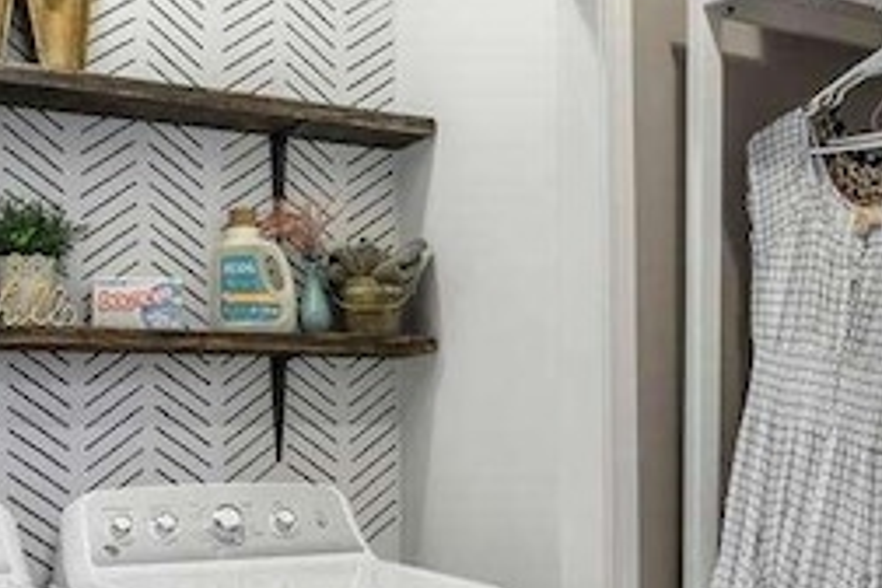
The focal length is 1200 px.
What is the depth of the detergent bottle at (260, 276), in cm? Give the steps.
Opposite edges: (249, 207), (249, 332)
True span ≈ 26.9 cm
Apparent span = 332 - 207 = 125 px
Depth = focal length · true span / apparent span = 1200 · 26.9 / 125 = 258.2 cm
